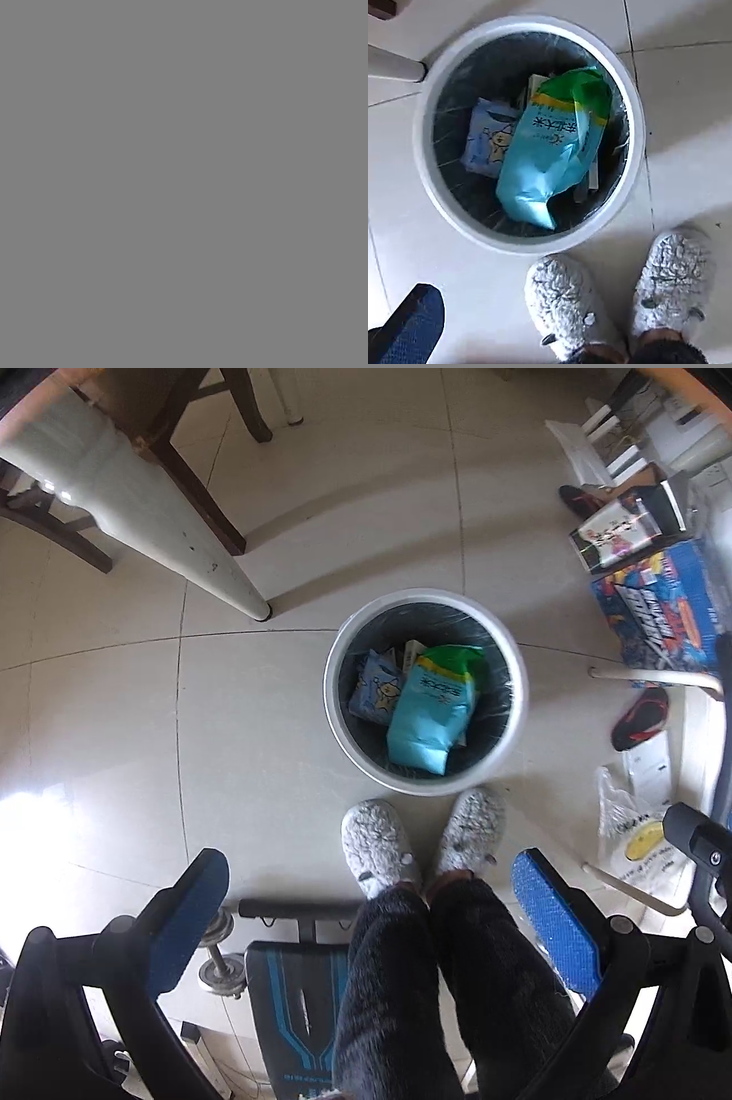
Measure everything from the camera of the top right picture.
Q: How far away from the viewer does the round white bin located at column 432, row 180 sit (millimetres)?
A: approximately 396 mm
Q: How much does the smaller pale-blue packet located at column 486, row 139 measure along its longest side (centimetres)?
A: approximately 9.5 cm
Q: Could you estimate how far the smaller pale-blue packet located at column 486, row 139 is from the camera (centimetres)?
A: approximately 44.2 cm
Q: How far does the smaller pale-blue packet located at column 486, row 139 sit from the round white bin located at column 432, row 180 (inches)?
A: approximately 3.3 in
